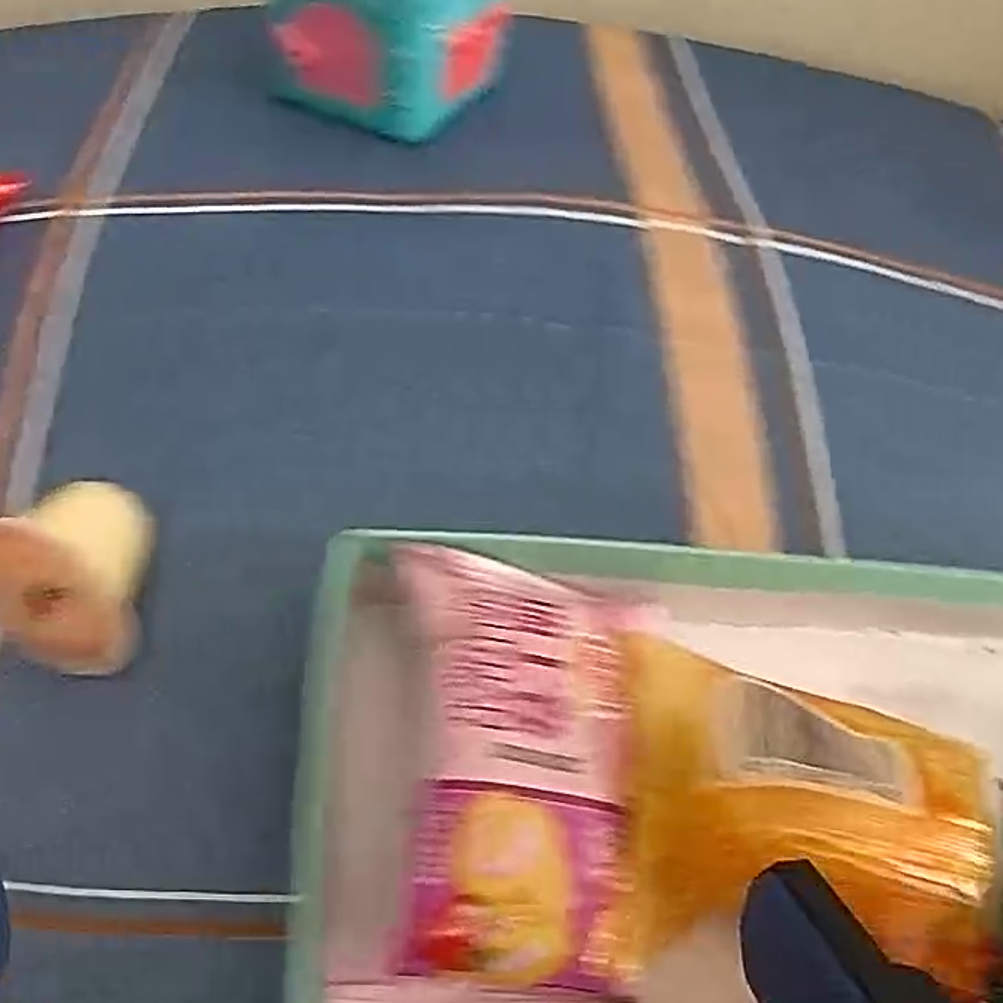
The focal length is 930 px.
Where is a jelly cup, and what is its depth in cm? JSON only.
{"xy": [59, 569], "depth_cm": 20.0}
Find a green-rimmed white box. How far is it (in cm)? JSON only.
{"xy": [746, 563], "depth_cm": 21.1}
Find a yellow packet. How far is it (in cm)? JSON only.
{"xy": [808, 794], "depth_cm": 16.0}
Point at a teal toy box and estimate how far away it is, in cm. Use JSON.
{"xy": [388, 3], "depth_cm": 25.9}
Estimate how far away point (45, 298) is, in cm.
27.1
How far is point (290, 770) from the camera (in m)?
0.214
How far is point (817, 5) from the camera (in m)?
0.361
